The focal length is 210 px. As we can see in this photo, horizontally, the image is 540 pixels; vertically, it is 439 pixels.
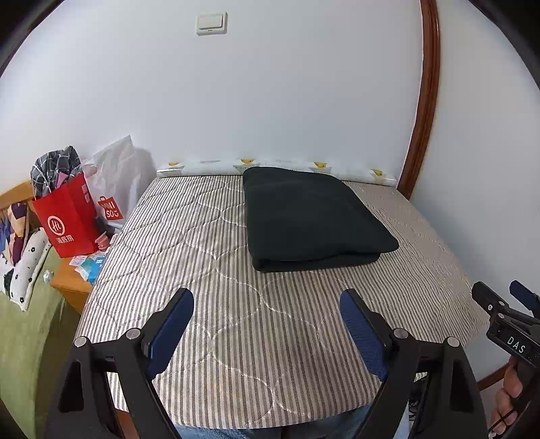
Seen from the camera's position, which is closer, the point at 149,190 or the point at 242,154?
the point at 149,190

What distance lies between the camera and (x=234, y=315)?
298 mm

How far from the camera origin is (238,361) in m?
0.240

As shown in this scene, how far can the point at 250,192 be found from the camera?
448 millimetres

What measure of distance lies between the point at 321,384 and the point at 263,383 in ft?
0.255

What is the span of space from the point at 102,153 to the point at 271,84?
595 mm

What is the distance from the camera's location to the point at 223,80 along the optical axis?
513mm

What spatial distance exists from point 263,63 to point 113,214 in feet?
2.375

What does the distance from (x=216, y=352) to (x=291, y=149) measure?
65.0cm

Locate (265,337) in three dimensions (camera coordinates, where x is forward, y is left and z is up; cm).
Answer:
(27.3, 0.0, -15.3)

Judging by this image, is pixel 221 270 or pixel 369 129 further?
pixel 369 129

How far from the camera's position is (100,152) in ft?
1.567

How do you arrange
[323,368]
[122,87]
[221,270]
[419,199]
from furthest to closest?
[419,199] → [122,87] → [221,270] → [323,368]

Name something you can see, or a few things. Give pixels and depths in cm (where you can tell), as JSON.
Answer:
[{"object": "printed bolster", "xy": [209, 166], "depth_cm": 65.6}, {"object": "mattress", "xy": [209, 304], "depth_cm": 31.0}, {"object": "white plastic bag", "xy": [114, 176], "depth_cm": 54.1}, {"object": "red paper bag", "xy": [68, 222]}]

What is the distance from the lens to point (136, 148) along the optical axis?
0.614 meters

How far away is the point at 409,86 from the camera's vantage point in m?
0.500

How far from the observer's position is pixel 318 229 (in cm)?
33.7

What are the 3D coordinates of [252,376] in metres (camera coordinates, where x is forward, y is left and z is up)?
(0.224, 0.017, -0.190)
